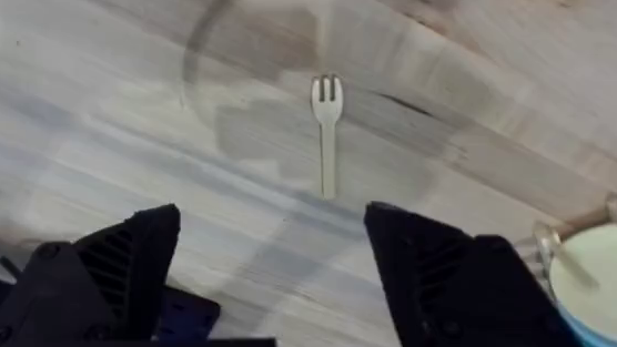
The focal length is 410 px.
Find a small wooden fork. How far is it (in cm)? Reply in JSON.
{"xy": [326, 130], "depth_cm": 34.9}
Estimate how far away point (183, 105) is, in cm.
34.2
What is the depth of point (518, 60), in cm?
32.8
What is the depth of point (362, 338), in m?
0.477
